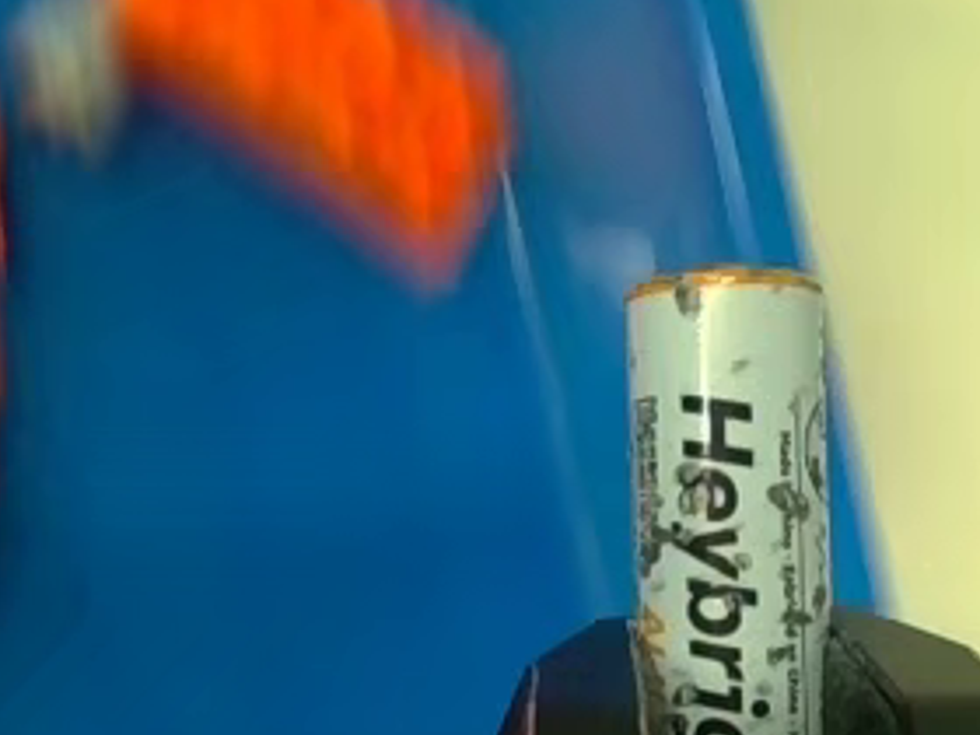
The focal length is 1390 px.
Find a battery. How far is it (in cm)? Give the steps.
Pixel: (726, 617)
Endpoints: (638, 625), (827, 620)
Size in the image = sqrt((827 - 638)^2 + (625 - 620)^2) = 189 px
Actual size ≈ 1.2 cm
Depth = focal length * actual size / size in the image = 1390 * 1.2 / 189 = 8.8 cm
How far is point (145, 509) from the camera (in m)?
0.192
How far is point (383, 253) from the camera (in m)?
0.209
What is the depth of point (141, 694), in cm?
18.8
